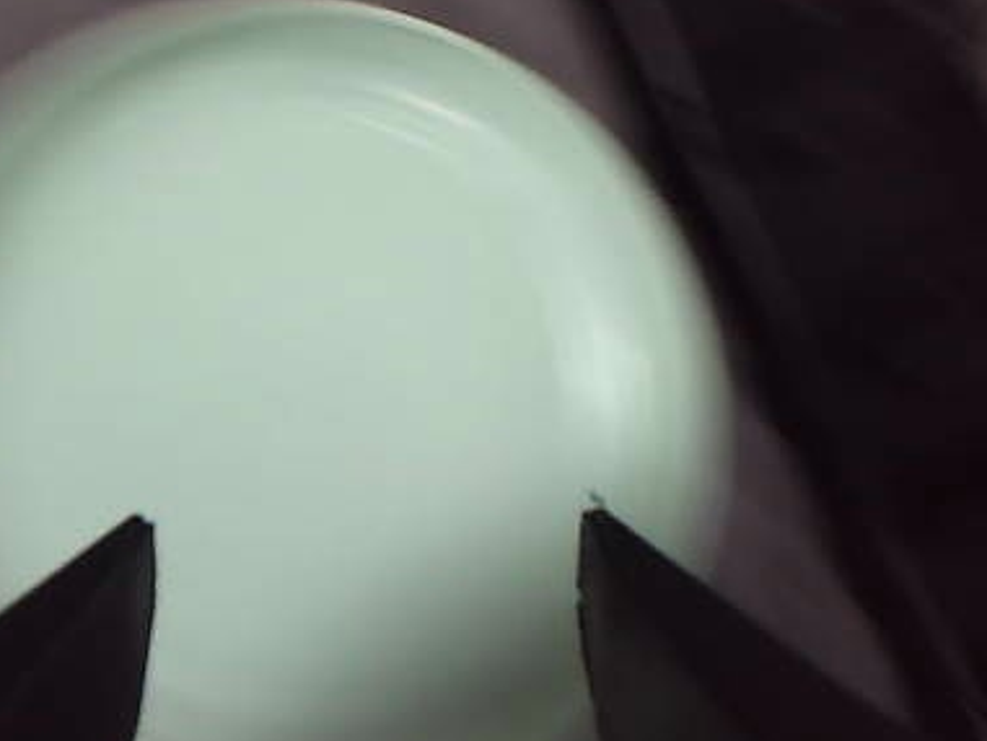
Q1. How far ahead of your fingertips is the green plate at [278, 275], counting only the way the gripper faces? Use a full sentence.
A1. Along where the gripper points, the separation between its tips and the green plate is 17.9 cm.

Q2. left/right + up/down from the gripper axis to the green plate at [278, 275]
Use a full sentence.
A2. The in-plane displacement from the gripper axis to the green plate at [278, 275] amounts to 2.3 cm to the left and 3.8 cm down.

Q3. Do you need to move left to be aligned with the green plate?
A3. Yep

